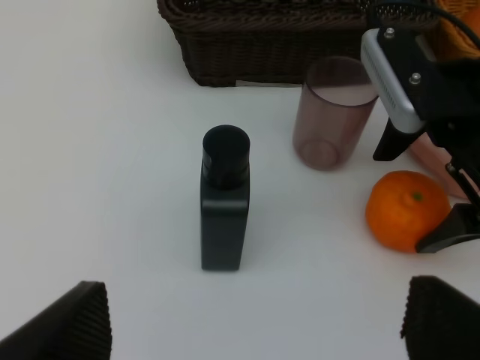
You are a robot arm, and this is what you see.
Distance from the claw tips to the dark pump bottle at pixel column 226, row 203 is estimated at 174 mm.
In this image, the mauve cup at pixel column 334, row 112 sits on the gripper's right.
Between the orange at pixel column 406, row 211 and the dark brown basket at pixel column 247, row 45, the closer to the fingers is the orange.
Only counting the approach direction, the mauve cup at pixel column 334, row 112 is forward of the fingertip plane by 278 mm.
